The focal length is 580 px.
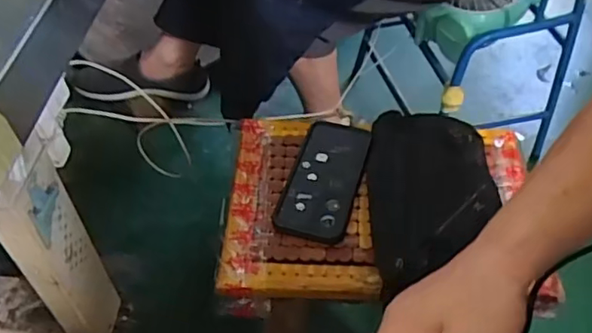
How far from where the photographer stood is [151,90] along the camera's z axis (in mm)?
1305

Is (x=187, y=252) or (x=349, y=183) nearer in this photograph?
(x=349, y=183)

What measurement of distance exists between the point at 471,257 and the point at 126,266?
0.915 metres

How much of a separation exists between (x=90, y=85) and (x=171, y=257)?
419mm

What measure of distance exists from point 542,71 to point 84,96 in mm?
1230

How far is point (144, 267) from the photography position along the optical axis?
1159mm

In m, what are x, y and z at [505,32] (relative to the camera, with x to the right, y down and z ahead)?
(0.389, -0.249, 1.055)

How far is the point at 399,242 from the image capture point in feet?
1.780

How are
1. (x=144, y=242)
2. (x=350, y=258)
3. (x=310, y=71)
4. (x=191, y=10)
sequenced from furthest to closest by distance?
(x=144, y=242) → (x=310, y=71) → (x=191, y=10) → (x=350, y=258)

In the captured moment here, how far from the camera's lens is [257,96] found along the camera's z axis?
3.817ft

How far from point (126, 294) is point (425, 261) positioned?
72.7cm

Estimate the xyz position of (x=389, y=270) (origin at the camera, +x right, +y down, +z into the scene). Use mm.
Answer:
(89, 99, 542)

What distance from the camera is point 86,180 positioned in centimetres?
121.8

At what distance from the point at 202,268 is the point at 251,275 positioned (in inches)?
25.17

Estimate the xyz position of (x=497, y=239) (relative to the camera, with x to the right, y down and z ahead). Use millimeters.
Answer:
(126, 45, 352)

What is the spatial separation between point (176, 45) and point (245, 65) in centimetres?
20.7

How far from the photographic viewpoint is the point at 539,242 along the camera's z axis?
1.116 ft

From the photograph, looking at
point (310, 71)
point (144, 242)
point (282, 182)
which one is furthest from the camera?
point (144, 242)

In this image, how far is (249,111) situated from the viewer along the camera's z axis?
4.050 feet

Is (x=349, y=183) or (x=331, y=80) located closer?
(x=349, y=183)

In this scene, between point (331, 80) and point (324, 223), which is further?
point (331, 80)

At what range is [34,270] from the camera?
76.7 cm

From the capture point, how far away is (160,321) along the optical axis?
3.567 ft
